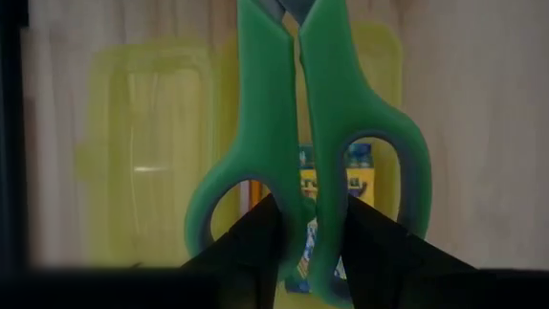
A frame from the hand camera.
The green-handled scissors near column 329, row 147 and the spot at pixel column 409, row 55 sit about 0.199 m from each other.
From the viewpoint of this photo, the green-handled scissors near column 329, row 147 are 0.086 m away.
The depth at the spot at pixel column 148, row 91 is 0.302 m.
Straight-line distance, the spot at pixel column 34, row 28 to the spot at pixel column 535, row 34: 0.469 m.
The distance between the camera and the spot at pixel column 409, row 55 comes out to 0.244 m.
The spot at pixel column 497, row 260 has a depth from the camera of 0.229 m.
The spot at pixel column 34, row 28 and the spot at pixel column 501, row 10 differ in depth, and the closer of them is the spot at pixel column 501, row 10.
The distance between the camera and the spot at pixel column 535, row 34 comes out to 0.222 m.
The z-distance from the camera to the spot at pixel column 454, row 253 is 0.237 m.
